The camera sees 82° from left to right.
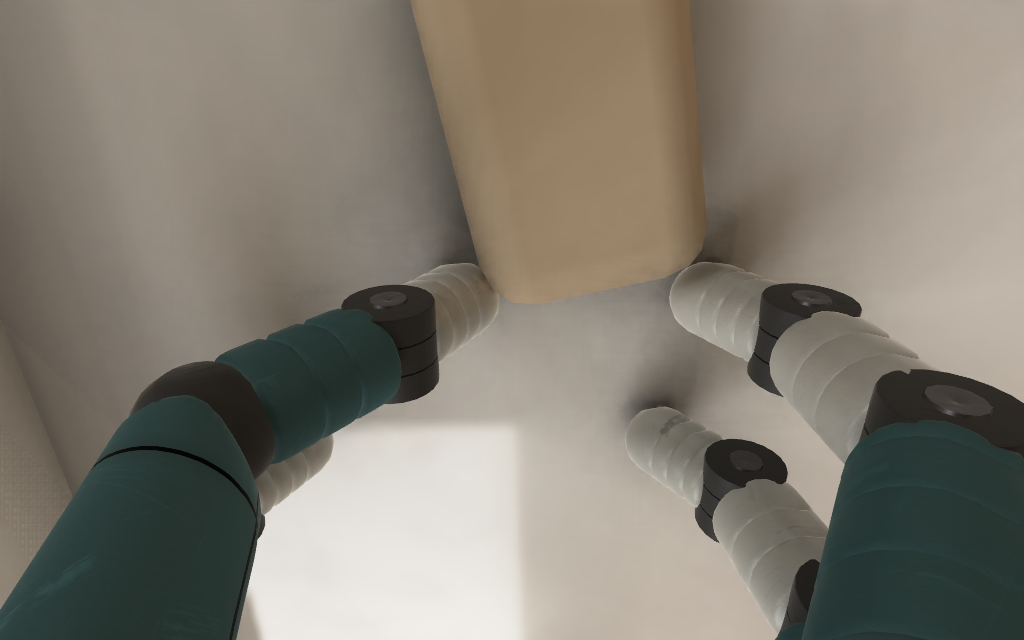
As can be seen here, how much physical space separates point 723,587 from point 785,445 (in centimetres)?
5.3

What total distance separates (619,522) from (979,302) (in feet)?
0.336

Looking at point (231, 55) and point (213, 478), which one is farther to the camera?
point (231, 55)

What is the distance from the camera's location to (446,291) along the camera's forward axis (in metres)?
0.111

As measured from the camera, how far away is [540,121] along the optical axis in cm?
9.7

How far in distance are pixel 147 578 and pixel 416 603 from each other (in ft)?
0.463

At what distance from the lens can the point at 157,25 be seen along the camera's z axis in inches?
4.30

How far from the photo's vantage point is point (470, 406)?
14.7 cm

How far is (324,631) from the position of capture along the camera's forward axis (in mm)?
181

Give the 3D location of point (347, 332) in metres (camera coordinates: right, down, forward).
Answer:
(-0.026, 0.002, 0.093)

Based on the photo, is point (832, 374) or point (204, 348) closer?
point (832, 374)

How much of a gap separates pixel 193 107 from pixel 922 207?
0.151 metres

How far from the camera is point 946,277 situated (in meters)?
0.135

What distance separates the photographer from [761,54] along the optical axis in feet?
0.373

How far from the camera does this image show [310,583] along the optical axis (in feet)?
0.564

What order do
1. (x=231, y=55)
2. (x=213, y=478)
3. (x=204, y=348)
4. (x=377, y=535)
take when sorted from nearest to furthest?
(x=213, y=478) → (x=231, y=55) → (x=204, y=348) → (x=377, y=535)

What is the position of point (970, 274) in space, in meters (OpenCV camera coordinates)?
(0.104, -0.010, 0.135)

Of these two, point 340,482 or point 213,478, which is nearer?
point 213,478

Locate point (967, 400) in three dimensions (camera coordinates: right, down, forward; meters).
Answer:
(0.057, 0.010, 0.074)

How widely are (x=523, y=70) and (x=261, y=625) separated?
0.175 metres

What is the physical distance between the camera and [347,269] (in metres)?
0.131

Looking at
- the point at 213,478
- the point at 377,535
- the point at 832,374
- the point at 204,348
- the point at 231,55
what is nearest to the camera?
the point at 213,478

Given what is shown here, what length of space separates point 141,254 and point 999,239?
187 mm
